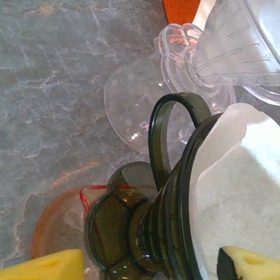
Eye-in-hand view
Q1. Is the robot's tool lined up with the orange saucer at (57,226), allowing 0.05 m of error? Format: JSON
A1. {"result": false}

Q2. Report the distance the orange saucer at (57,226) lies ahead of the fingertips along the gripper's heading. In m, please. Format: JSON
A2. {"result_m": 0.108}

